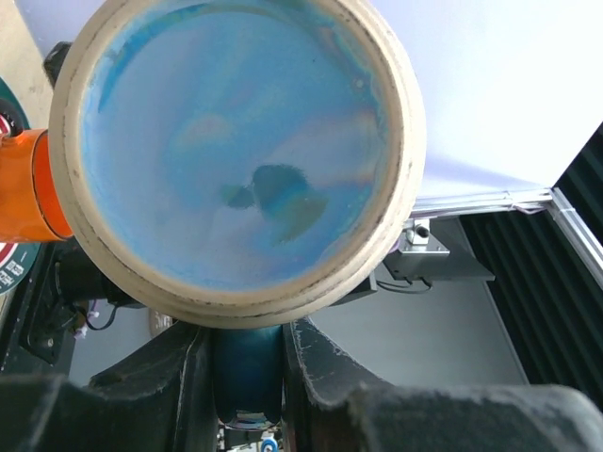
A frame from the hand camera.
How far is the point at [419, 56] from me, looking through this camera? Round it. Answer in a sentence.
The camera sees the point at [419, 56] at a depth of 64 cm.

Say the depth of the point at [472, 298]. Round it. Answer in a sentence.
From the viewpoint of this photo, the point at [472, 298] is 299 cm away.

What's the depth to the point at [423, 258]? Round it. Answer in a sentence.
The depth of the point at [423, 258] is 89 cm.

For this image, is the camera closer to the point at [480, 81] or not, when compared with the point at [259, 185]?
no

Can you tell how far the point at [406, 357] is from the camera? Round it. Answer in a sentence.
The distance between the lens and the point at [406, 357] is 275 cm.

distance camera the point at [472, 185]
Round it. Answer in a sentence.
As far as I can tell, the point at [472, 185] is 89 cm from the camera.

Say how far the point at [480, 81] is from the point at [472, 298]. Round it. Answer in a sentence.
The vector from the point at [480, 81] to the point at [472, 298] has a length of 260 cm.

